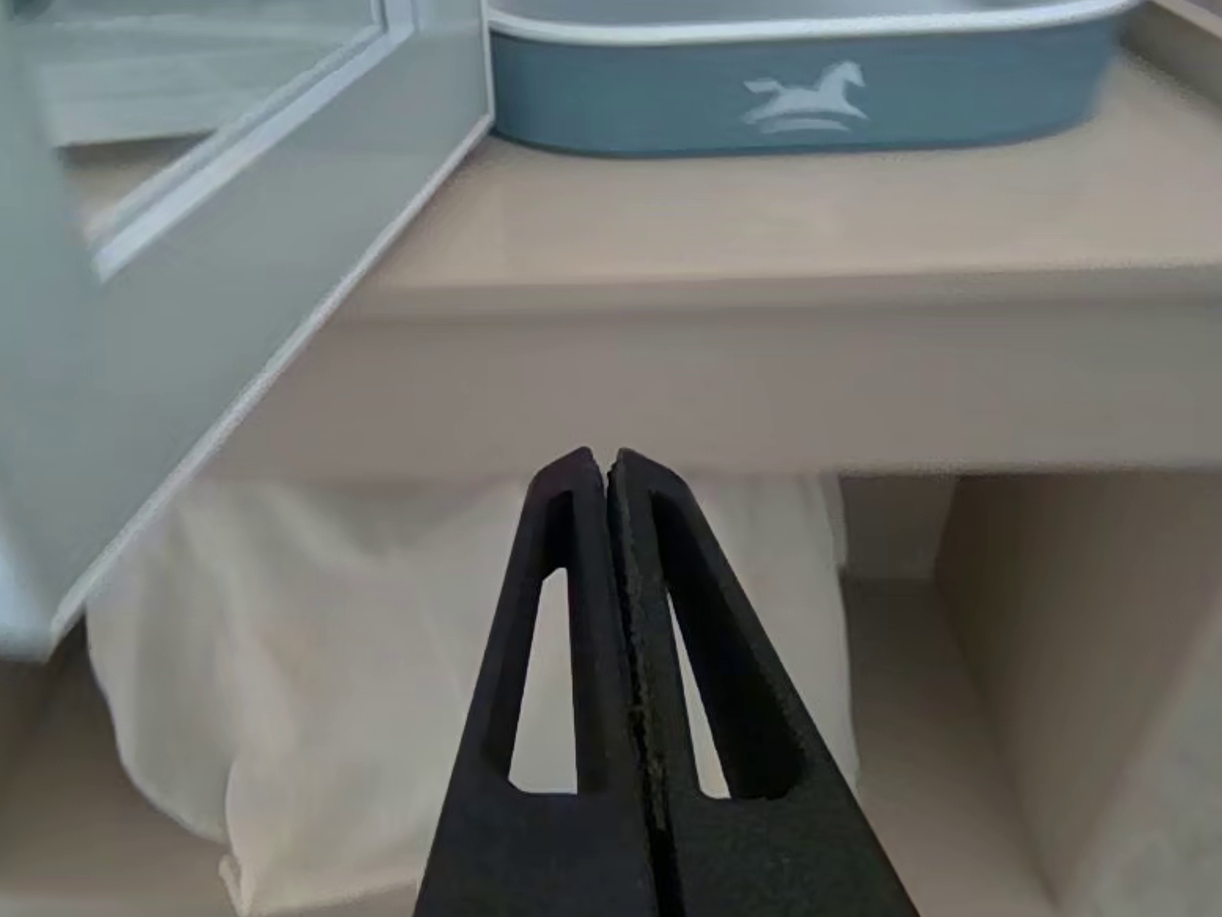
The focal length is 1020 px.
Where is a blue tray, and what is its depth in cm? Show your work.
Position in the image: (817, 66)
Endpoints: (493, 63), (1109, 63)
Apparent size = 1109 − 493 = 616 px
True size ≈ 29.8 cm
Depth = focal length × true size / apparent size = 1020 × 29.8 / 616 = 49.3 cm
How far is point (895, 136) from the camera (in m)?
0.486
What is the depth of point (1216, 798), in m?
1.168
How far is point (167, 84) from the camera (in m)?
0.495
